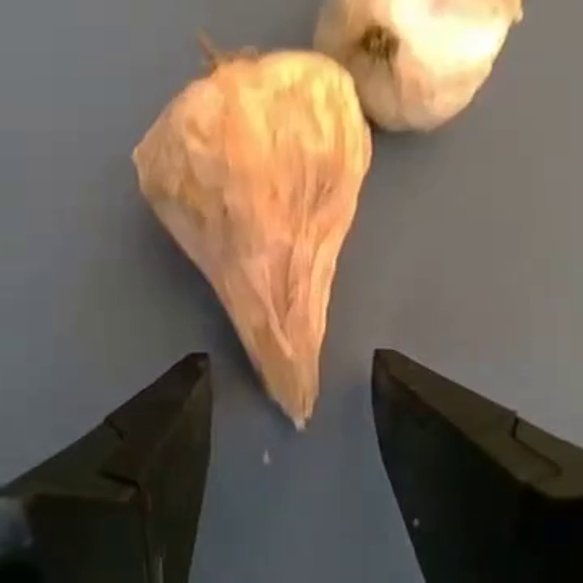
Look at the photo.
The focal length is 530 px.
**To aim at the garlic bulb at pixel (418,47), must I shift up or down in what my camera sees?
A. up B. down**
A

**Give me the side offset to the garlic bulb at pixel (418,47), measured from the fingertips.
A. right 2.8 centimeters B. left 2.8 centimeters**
A

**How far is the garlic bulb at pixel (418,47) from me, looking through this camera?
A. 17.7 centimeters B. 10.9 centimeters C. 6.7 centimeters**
B

